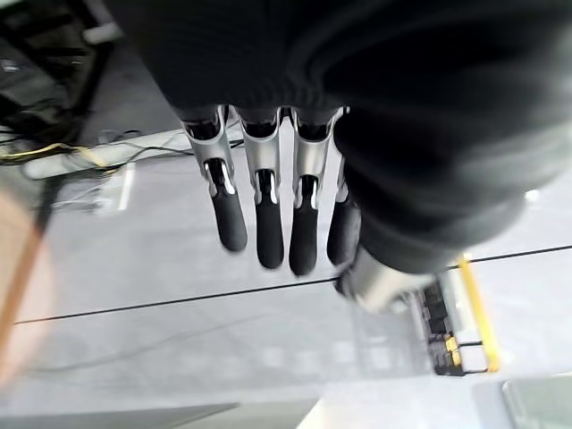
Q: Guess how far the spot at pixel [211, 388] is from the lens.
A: 52.3 centimetres
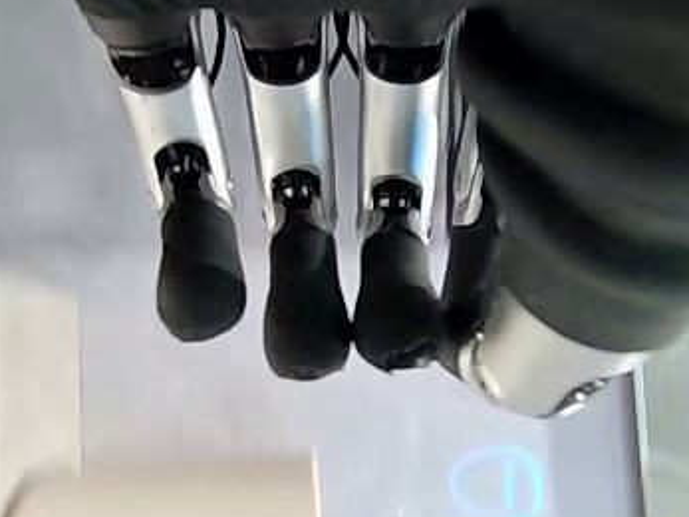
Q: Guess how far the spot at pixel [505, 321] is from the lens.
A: 9.7 centimetres
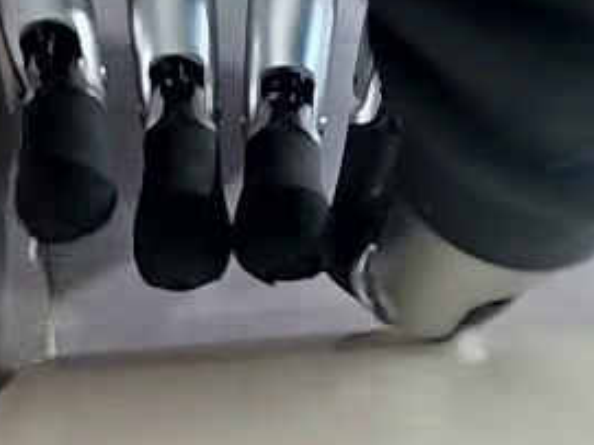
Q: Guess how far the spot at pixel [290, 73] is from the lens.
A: 14.0 centimetres
